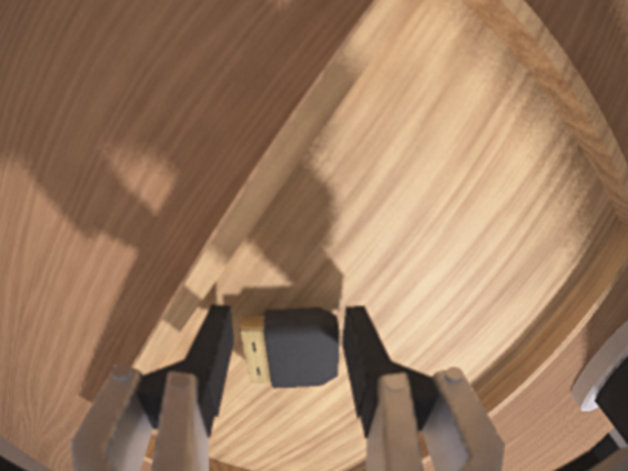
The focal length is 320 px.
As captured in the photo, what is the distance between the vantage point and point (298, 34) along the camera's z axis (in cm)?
7.7

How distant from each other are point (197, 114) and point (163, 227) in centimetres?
3.9

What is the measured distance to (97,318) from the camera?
0.372 ft

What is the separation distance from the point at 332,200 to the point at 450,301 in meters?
0.065

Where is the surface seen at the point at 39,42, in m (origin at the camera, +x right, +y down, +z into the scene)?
(-0.094, -0.062, 0.066)

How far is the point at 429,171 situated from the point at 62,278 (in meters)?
0.145

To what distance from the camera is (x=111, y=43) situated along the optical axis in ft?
0.234

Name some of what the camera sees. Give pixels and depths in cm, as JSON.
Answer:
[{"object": "plug", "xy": [292, 347], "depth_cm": 10.2}, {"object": "tray", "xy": [413, 221], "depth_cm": 10.1}]

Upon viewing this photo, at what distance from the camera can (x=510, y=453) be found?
0.727 feet

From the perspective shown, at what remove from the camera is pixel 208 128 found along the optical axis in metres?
0.086

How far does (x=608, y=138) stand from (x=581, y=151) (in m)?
0.018

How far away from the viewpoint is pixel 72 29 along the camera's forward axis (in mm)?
67

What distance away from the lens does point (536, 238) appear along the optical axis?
0.364ft

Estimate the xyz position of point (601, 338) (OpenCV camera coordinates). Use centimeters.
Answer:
(20.7, 8.4, 16.2)

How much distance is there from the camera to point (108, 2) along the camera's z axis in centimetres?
6.5
